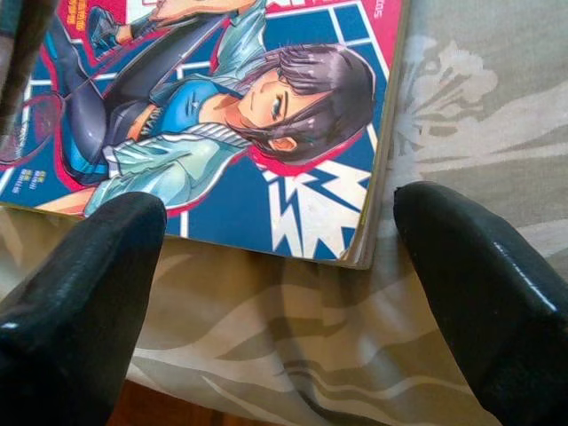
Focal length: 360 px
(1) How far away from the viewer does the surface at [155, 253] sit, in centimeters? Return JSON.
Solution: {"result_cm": 9.0}
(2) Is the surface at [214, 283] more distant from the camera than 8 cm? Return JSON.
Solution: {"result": true}
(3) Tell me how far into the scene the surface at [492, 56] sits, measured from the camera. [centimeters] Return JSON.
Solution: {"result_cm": 11.3}
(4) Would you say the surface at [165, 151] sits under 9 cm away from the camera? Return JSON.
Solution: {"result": false}
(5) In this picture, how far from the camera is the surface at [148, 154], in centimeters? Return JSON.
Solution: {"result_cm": 15.3}
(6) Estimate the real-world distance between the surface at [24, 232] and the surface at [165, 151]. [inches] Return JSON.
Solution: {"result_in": 4.1}
